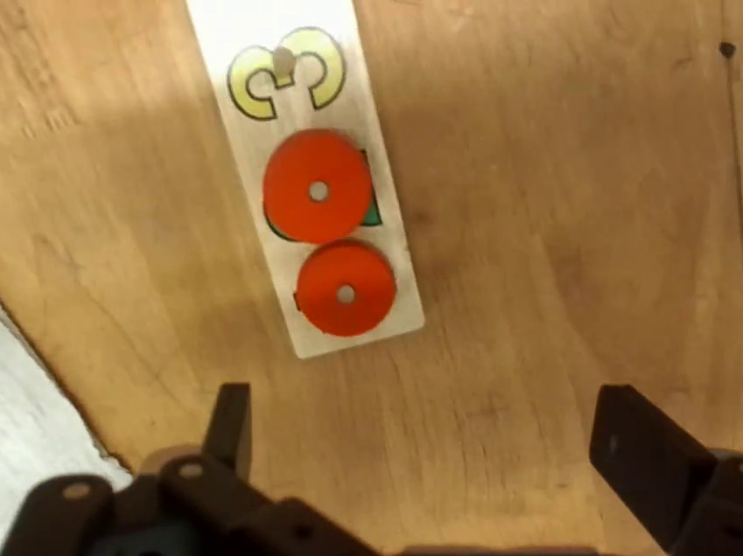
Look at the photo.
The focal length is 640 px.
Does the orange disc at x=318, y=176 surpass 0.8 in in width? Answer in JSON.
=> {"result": true}
